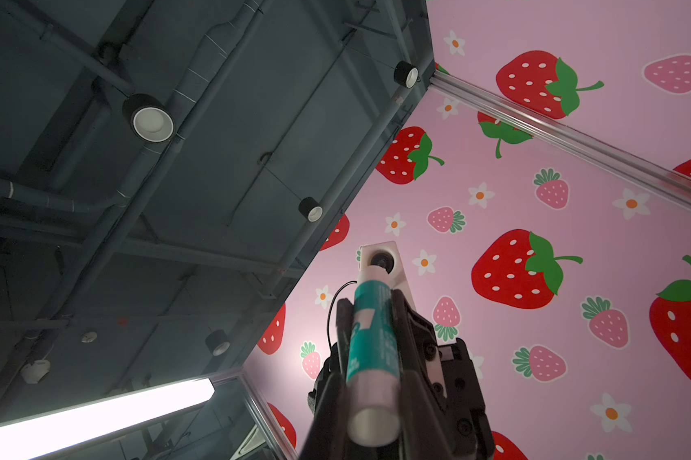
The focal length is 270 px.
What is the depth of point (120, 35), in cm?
171.2
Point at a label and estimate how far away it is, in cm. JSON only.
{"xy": [373, 339], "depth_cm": 9.6}
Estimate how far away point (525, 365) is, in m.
0.598
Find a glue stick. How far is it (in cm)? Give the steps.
Location: (373, 363)
Endpoints: (349, 356), (398, 355)
Apparent span = sqrt((398 - 349)**2 + (356 - 355)**2) = 49 px
Physical span ~ 1.7 cm
Depth = focal length * physical span / apparent span = 270 * 1.7 / 49 = 9.4 cm
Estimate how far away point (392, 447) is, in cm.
6.5
